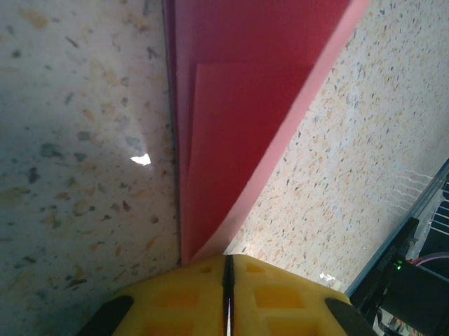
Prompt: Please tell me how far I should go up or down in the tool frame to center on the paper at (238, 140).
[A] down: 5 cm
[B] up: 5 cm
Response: B

